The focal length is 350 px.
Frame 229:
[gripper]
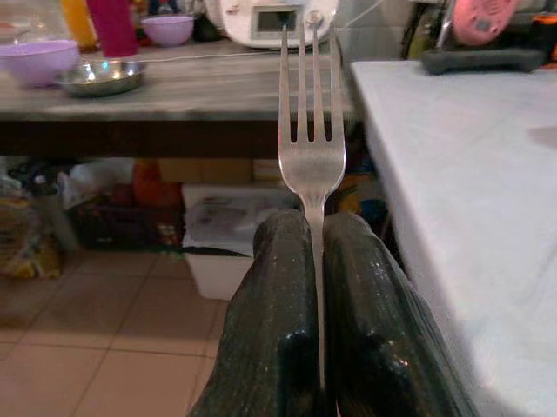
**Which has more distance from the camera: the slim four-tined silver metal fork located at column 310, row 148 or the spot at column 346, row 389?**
the slim four-tined silver metal fork located at column 310, row 148

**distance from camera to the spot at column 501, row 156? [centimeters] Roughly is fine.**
around 38 cm

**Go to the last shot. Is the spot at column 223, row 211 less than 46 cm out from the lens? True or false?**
false

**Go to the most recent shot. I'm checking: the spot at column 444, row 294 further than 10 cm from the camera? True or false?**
true

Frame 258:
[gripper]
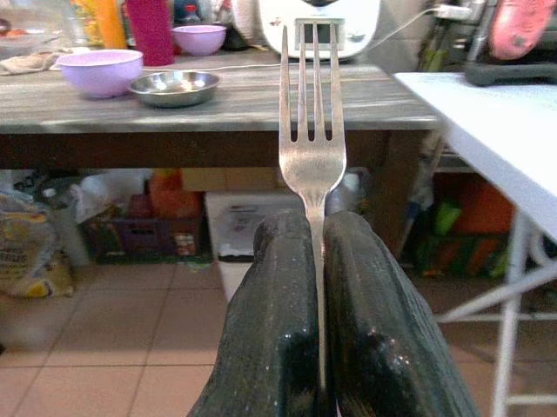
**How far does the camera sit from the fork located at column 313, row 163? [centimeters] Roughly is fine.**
around 12 cm

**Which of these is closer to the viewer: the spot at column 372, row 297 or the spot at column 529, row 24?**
the spot at column 372, row 297

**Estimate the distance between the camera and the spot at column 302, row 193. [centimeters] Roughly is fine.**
around 11 cm

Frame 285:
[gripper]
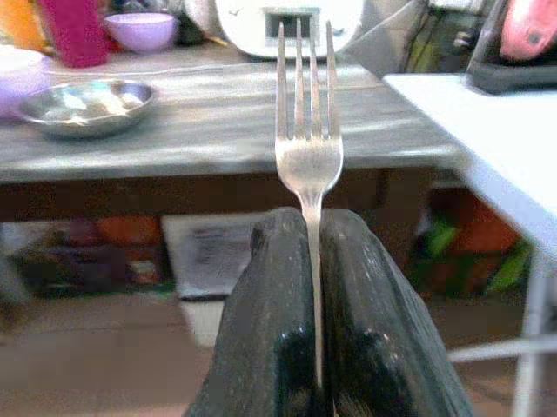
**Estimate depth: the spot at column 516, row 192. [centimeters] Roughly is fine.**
around 35 cm

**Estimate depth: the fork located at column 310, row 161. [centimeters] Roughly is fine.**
around 12 cm

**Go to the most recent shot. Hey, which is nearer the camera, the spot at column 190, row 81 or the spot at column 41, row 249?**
the spot at column 190, row 81

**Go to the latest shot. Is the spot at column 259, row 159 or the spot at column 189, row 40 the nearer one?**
the spot at column 259, row 159

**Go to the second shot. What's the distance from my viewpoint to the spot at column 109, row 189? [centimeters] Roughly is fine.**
around 120 cm

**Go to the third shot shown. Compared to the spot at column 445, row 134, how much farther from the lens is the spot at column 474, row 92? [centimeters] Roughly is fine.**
around 12 cm

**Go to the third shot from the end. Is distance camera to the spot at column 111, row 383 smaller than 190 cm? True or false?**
true

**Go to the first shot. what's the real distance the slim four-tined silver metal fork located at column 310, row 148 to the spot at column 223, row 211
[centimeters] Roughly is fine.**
around 95 cm

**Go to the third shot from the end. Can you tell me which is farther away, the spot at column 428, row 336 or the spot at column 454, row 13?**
the spot at column 454, row 13

